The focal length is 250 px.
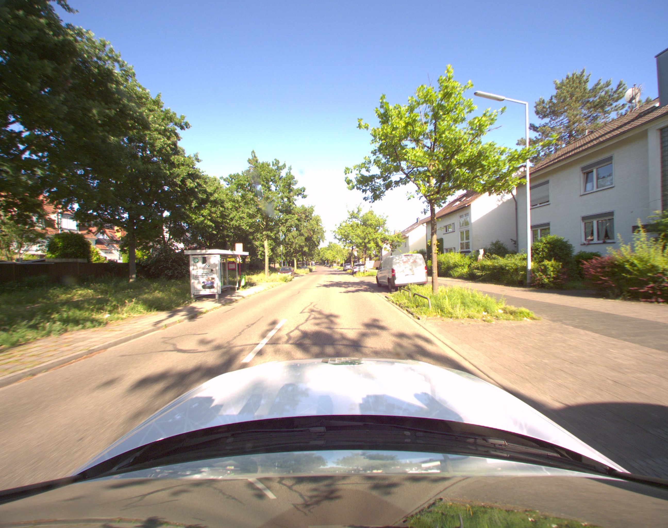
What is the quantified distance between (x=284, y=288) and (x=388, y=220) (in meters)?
16.4

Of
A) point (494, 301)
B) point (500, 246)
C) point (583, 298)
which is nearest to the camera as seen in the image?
point (494, 301)

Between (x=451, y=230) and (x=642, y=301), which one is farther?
(x=451, y=230)

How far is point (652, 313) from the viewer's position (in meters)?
5.76

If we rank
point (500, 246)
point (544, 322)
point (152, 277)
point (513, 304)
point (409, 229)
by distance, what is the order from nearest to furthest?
point (544, 322)
point (513, 304)
point (500, 246)
point (152, 277)
point (409, 229)

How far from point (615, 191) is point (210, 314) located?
19575mm

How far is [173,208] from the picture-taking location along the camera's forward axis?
1956 cm

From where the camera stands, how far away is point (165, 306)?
9.44 metres

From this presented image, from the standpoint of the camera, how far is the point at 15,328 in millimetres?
6028

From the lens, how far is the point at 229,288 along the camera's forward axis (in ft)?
50.3

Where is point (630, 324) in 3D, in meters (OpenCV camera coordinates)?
(5.75, 1.22, 4.93)

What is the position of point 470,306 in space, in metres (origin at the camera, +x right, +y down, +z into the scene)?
(3.63, 1.20, 6.88)

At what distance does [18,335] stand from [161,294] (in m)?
4.88

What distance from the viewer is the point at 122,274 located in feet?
75.0

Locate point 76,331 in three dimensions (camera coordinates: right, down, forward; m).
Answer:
(-6.82, 1.78, 6.50)

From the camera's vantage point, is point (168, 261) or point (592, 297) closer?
point (592, 297)

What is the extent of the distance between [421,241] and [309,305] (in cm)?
4010

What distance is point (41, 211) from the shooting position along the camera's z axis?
45.7ft

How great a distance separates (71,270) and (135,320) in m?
17.2

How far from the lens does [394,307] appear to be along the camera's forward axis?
879 centimetres

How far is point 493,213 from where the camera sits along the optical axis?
25.3m

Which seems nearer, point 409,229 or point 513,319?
point 513,319

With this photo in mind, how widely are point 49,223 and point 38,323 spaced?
2055 cm
